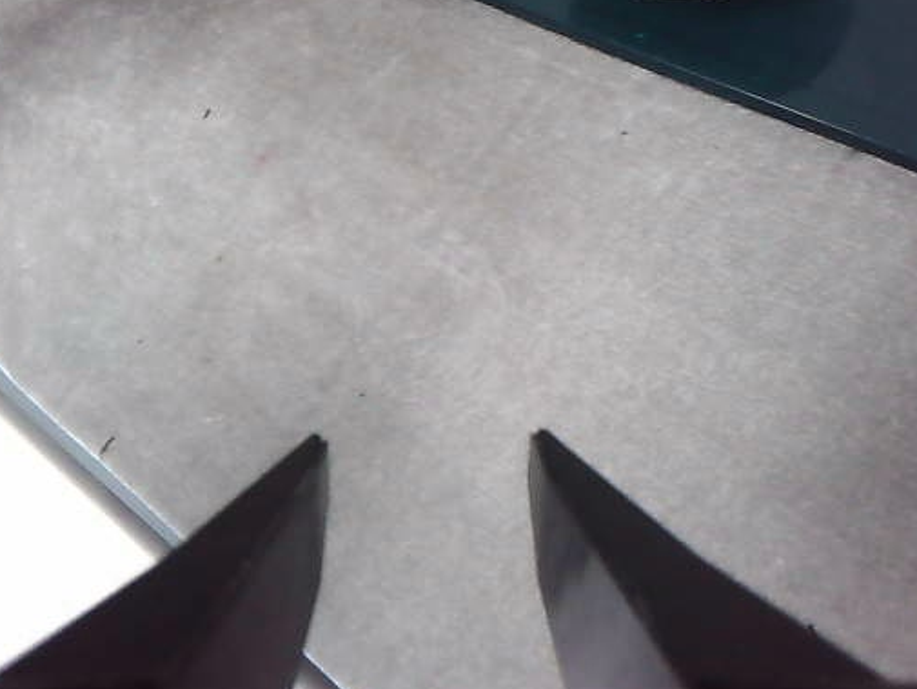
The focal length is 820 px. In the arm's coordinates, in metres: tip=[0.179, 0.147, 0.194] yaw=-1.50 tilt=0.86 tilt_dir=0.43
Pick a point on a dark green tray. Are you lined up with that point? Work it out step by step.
Dark green tray: at (859, 42)
Going straight down, the gripper lands at: (618, 553)
Error right in the image ~ 0.102 m
Error up in the image ~ 0.171 m
Image right, in the arm's axes = (cos(yaw), sin(yaw)) = (cos(-1.50), sin(-1.50)) = (0.071, -0.997)
Image up, in the arm's axes = (-sin(yaw), cos(yaw)) = (0.997, 0.071)
Move = error right * image right + error up * image up = 0.102 * (0.071, -0.997) + 0.171 * (0.997, 0.071) = (0.178, -0.090) m
Goal = tip + move = (0.179, 0.147) + (0.178, -0.090) = (0.357, 0.057) m
Distance to move = sqrt(0.178**2 + (-0.090)**2) = 0.199 m
Lined up (within 0.02 m)? 0.199 >= 0.02, so no
